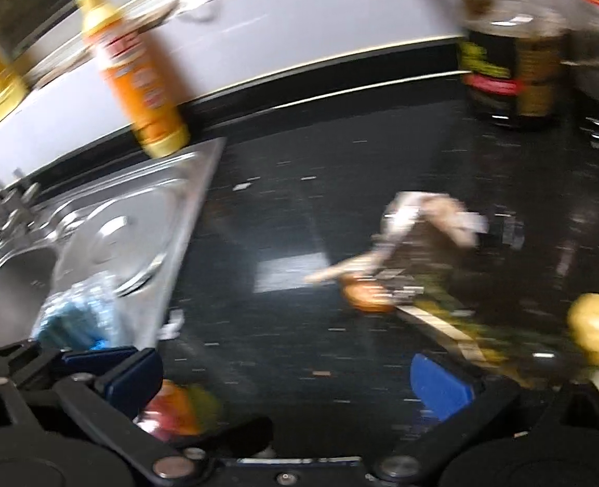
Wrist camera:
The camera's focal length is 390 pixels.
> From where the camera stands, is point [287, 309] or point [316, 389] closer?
The closer one is point [316, 389].
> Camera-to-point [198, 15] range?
383 mm from the camera.
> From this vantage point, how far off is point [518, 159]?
283 mm from the camera.
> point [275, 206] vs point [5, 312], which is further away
Point [5, 312].
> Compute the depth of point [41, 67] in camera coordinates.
Close to 520 mm.
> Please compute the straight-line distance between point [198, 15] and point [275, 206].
Roughly 255 mm in a straight line.
